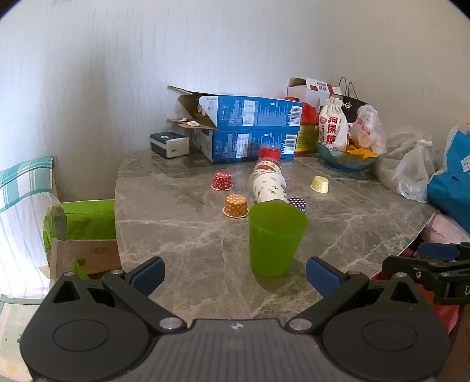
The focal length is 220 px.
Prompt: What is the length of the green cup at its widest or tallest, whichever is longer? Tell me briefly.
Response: 10.0 centimetres end to end.

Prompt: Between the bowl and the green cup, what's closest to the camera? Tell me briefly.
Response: Looks like the green cup.

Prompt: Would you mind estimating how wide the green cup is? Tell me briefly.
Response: I'd estimate 6.3 centimetres.

